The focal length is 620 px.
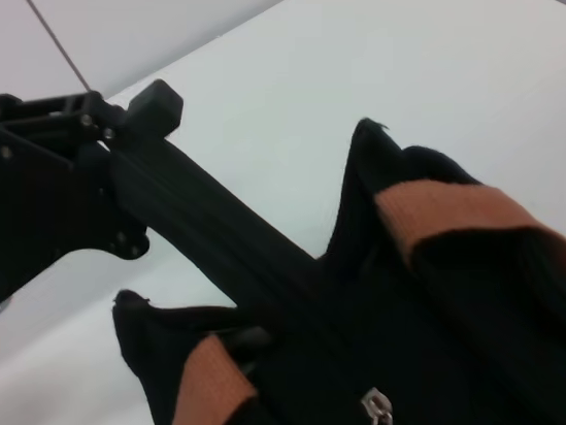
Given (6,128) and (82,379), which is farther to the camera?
(82,379)

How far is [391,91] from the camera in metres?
0.554

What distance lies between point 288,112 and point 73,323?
0.261 m

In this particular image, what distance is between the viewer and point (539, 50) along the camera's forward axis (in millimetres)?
530

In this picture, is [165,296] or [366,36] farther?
[366,36]

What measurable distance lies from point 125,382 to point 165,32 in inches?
16.02

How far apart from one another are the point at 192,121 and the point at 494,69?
28.4 centimetres

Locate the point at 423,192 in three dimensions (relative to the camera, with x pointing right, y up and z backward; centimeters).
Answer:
(4.7, 0.7, -20.8)

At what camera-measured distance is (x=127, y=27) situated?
669mm

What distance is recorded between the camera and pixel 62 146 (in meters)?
0.246

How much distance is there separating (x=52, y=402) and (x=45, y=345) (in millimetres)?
53

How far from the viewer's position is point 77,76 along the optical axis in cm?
67.8

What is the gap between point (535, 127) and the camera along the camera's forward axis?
0.473 metres

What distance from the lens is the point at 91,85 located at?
0.689 m

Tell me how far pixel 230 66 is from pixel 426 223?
1.640 ft

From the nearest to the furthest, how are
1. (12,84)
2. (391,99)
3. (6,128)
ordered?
(6,128) → (391,99) → (12,84)

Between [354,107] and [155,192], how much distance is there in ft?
1.142

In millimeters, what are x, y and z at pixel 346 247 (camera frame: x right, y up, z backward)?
(23, -12, -224)

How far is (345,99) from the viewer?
56.6 centimetres

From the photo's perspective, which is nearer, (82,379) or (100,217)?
(100,217)

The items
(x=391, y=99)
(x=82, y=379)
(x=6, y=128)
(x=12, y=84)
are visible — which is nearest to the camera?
(x=6, y=128)

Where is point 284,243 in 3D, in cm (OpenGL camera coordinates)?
(0.0, -1.2, -23.2)

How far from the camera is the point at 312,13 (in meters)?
0.684
